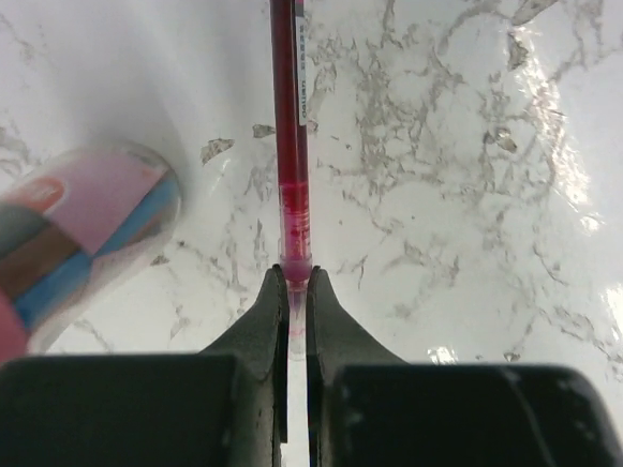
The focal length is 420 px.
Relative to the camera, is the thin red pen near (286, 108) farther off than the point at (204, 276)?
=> Nope
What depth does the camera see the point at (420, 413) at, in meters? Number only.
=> 0.032
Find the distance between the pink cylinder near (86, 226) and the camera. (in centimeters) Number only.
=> 11.7
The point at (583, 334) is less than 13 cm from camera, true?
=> Nope
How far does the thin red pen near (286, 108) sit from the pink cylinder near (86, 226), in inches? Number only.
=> 2.6
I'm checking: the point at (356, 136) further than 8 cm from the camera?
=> Yep
